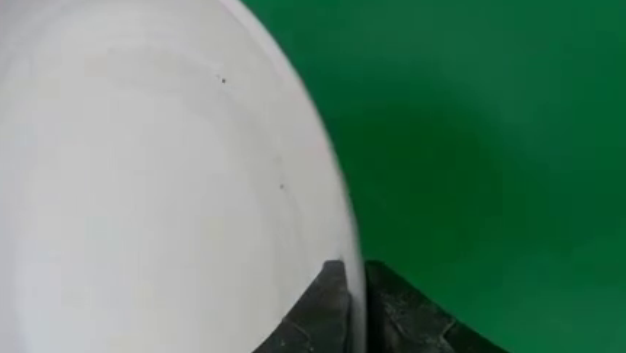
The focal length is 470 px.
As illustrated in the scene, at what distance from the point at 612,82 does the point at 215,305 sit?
159 millimetres

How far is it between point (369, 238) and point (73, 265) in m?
0.125

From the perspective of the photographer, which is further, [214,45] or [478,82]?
[478,82]

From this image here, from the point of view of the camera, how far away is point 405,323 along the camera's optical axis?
0.074m

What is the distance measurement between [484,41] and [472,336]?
0.488 feet

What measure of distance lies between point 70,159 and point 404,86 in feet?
0.455

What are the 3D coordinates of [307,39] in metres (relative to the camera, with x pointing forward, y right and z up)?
(0.224, -0.003, 0.064)

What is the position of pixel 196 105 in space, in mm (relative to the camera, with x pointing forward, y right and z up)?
(152, -37, 23)

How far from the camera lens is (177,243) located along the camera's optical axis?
16.3 cm

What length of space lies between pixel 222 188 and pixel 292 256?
0.035 meters

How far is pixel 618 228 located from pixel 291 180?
0.123m

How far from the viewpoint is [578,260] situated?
17.3 centimetres

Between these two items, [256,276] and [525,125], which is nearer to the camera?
[256,276]

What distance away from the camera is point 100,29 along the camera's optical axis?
163 mm

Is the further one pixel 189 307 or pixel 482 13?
pixel 482 13

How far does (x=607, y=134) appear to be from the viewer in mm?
168

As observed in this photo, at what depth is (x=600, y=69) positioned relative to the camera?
16.8 cm

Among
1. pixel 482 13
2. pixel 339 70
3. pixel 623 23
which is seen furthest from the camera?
pixel 339 70

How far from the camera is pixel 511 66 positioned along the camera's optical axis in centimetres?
18.2

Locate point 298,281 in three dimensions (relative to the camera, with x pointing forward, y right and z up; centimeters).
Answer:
(13.0, -0.4, -2.9)

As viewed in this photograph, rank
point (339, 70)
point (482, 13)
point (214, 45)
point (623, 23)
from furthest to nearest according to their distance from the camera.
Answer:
point (339, 70)
point (482, 13)
point (623, 23)
point (214, 45)

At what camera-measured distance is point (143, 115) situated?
0.166 meters

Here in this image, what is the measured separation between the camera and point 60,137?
0.604 ft
